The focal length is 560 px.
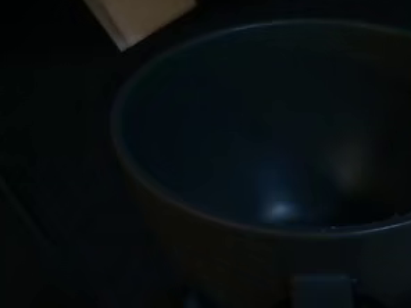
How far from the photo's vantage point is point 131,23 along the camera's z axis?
0.755 meters

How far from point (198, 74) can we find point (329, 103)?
4.4 centimetres

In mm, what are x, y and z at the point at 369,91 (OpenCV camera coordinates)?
(51, -19, 172)

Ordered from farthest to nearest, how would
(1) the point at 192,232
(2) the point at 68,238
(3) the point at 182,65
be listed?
(2) the point at 68,238 → (3) the point at 182,65 → (1) the point at 192,232

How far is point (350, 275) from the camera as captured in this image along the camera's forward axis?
0.101 m

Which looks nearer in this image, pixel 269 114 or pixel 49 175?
pixel 269 114

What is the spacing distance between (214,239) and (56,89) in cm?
66.2

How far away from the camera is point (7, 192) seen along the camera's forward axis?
0.702m

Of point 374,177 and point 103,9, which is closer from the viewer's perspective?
point 374,177

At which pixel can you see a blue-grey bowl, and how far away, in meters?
[314, 153], 0.181 meters

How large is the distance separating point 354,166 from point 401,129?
0.064 ft

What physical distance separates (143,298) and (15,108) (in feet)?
0.948

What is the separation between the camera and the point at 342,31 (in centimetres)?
17.1

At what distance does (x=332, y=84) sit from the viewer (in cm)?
17.6

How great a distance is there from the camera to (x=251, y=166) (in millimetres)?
179

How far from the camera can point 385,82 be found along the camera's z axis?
16.9 cm

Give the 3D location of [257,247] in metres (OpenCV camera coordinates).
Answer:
(0.010, 0.017, 0.102)

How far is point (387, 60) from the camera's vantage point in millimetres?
166
